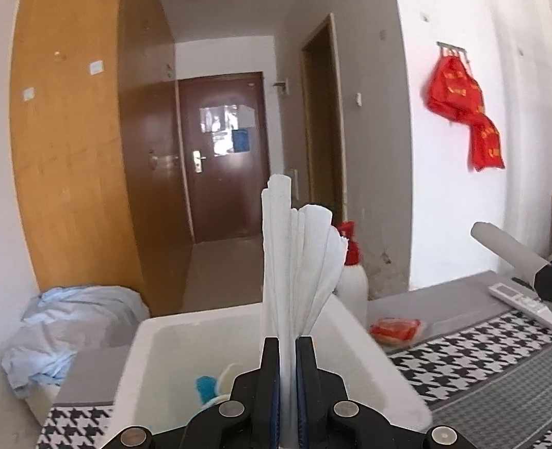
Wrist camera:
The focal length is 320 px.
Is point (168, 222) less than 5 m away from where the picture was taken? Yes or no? Yes.
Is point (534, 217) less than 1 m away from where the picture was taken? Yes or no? No.
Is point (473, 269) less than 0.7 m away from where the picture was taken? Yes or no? No.
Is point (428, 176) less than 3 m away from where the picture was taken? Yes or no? Yes.
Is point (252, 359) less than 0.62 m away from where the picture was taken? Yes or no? Yes.
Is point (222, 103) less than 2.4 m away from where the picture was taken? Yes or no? No.
